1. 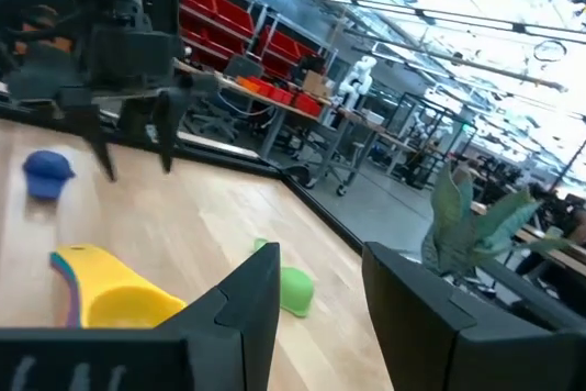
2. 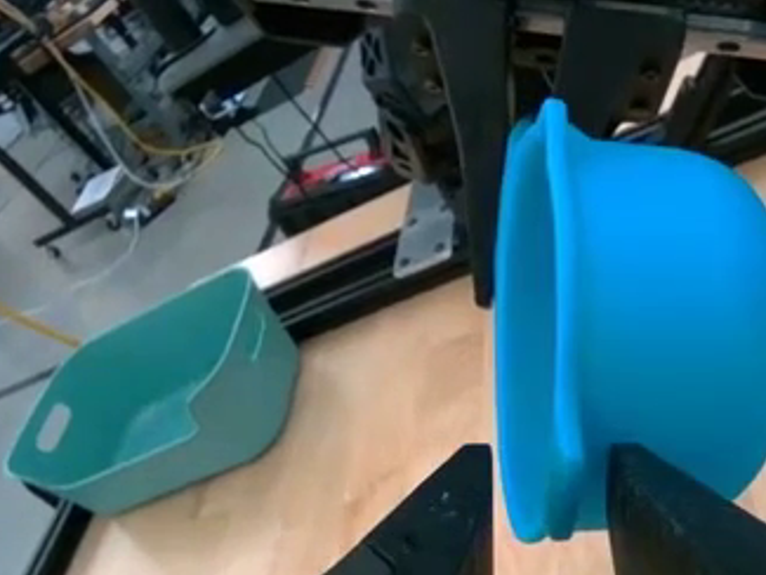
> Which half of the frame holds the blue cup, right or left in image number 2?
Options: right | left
right
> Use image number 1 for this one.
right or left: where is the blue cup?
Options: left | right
left
